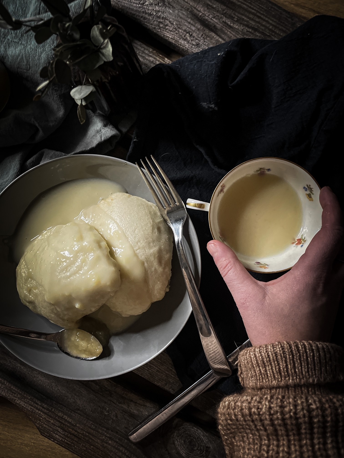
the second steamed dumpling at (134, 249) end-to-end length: 9.7 centimetres
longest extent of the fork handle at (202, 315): 12.4 centimetres
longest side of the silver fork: 18.8 centimetres
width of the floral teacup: 9.6 centimetres
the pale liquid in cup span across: 7.5 centimetres
